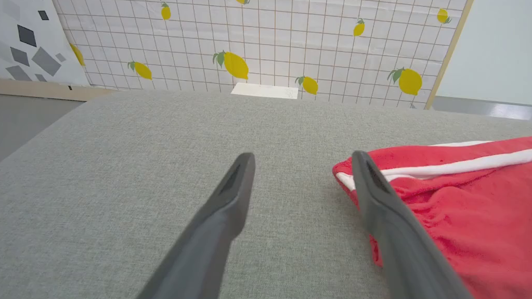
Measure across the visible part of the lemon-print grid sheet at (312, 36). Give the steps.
True span ≈ 126.9 cm
Edges: (66, 36), (459, 36)
Span in the image = 459 − 66 = 393 px
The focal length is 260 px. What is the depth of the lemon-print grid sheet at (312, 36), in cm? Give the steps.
Distance = focal length × true span / span in the image = 260 × 126.9 / 393 = 84.0 cm
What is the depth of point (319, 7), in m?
0.738
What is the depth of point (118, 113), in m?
0.349
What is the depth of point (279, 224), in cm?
20.3
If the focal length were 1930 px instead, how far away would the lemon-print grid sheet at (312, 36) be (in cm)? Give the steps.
Distance = focal length × true span / span in the image = 1930 × 126.9 / 393 = 623.2 cm
